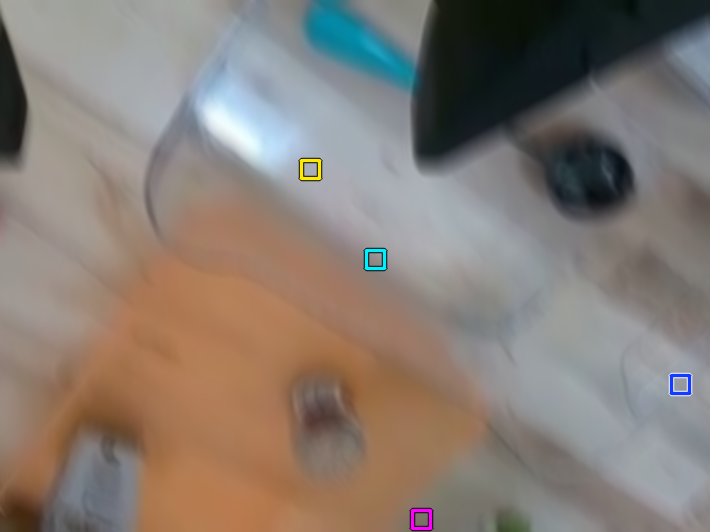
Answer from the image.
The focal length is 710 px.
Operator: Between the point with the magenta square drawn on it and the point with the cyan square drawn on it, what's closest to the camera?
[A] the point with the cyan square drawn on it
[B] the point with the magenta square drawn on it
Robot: [A]
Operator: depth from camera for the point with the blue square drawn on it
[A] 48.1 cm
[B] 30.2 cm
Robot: [A]
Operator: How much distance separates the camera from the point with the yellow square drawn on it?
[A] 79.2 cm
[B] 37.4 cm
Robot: [B]
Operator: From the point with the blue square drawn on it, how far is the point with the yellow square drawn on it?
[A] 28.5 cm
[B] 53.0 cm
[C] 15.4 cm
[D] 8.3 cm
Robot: [A]
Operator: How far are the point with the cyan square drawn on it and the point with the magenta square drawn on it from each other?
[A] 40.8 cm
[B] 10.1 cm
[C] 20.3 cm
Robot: [C]
